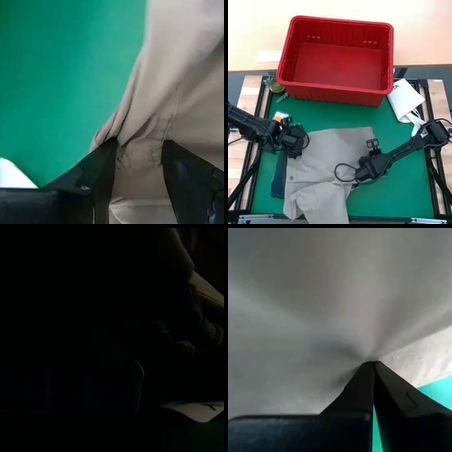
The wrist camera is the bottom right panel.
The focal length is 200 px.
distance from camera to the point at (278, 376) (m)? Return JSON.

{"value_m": 0.113}

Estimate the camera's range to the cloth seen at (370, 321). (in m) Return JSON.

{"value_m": 0.118}

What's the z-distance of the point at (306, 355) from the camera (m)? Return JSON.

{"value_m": 0.114}

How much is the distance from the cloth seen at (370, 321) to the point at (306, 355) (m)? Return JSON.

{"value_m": 0.042}

